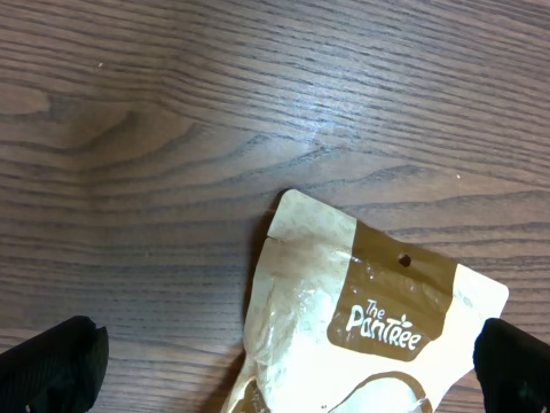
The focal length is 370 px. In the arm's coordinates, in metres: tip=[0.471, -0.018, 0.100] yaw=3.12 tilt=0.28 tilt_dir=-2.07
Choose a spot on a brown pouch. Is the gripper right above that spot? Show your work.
Brown pouch: pixel (371, 310)
Spot straight below the gripper: (248, 229)
Gap right in the image ≈ 0.061 m
Gap up in the image ≈ -0.037 m
Image right, in the arm's axes = (cos(yaw), sin(yaw)) = (cos(3.12), sin(3.12)) = (-1.000, 0.022)
Image up, in the arm's axes = (-sin(yaw), cos(yaw)) = (-0.022, -1.000)
Move = gap right × image right + gap up × image up = 0.061 × (-1.000, 0.022) + (-0.037) × (-0.022, -1.000) = (-0.060, 0.038) m
Goal = tip + move = (0.471, -0.018) + (-0.060, 0.038) = (0.411, 0.020) m
Length of the move = √((-0.060)² + 0.038²) = 0.071 m
Lined up (within 0.02 m)? 0.071 ≥ 0.02, so no
